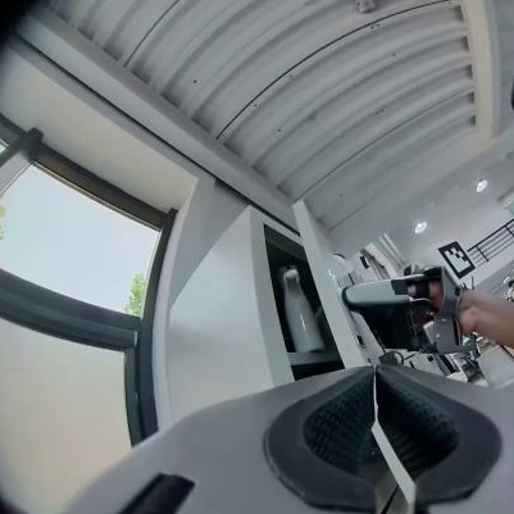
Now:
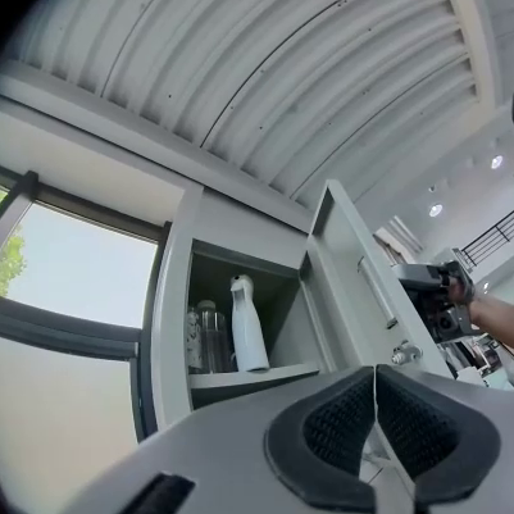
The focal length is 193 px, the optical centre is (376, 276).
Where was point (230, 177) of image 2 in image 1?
[242, 173]
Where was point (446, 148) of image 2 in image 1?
[444, 171]
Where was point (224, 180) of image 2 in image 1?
[237, 175]
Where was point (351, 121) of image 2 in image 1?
[363, 137]
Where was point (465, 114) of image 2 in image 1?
[463, 143]
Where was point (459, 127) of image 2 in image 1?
[456, 154]
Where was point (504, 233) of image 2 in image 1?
[484, 253]
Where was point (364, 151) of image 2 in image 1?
[369, 167]
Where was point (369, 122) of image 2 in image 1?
[379, 140]
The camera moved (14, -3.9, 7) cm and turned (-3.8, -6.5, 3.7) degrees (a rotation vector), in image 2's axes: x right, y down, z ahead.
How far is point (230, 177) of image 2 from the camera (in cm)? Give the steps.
In image 1: (242, 173)
Lens distortion: too large to triangulate
Depth ≈ 91.3 cm
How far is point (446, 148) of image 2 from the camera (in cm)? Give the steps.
In image 1: (444, 171)
Lens distortion: too large to triangulate
Depth ≈ 136.0 cm
